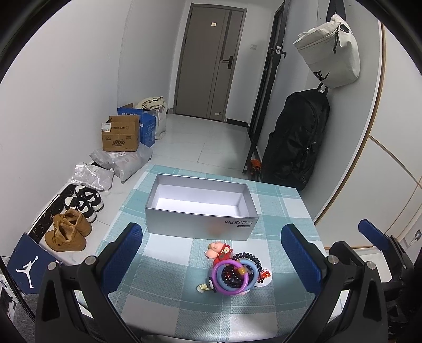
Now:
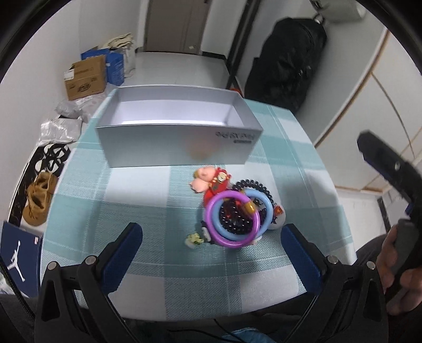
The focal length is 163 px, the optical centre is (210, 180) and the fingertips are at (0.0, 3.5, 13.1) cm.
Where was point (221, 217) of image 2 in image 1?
[223, 275]
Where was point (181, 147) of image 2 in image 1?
[201, 227]
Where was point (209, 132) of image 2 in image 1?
[220, 220]
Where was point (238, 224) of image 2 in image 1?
[234, 281]
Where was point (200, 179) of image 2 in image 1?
[212, 250]
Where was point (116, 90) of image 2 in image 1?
[156, 175]
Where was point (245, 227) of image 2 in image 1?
[239, 283]
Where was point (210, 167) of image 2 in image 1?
[219, 243]
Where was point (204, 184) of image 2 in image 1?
[214, 253]
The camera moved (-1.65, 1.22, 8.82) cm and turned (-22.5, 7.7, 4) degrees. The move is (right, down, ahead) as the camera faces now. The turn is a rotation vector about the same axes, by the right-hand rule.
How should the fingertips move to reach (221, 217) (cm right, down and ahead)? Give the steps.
Same point in image 1: (223, 275)
Lens distortion: too large to triangulate
Estimated depth ≈ 16.0 cm
Right of the camera = (x - centre x) * depth / focal length = (221 - 210) * 16.0 / 163 = 1.1 cm
Down from the camera = (y - centre y) * depth / focal length = (217 - 180) * 16.0 / 163 = 3.6 cm
Offset = (right, down, depth) - fingertips = (1.1, 3.6, 16.0) - (0.0, 3.5, 13.1) = (1.1, 0.1, 2.9) cm
Between the fingers? no
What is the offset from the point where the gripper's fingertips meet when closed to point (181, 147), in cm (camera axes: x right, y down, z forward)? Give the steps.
Same point in image 1: (201, 227)
Lens distortion: too large to triangulate
Estimated depth ≈ 17.3 cm
Right of the camera = (x - centre x) * depth / focal length = (181 - 210) * 17.3 / 163 = -3.1 cm
Down from the camera = (y - centre y) * depth / focal length = (147 - 180) * 17.3 / 163 = -3.5 cm
Offset = (right, down, depth) - fingertips = (-3.1, -3.5, 17.3) - (0.0, 3.5, 13.1) = (-3.1, -7.0, 4.2) cm
Between the fingers? no
